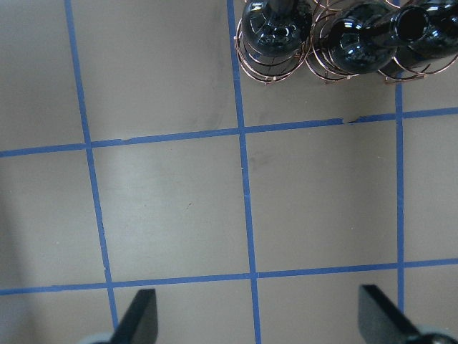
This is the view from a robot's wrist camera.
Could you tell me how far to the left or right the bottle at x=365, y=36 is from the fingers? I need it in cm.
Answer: Right 11.6 cm.
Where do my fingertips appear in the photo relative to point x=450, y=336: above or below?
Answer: Above.
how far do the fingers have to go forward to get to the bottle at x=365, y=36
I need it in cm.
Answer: ~17.6 cm.
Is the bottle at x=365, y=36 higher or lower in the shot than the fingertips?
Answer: Higher.
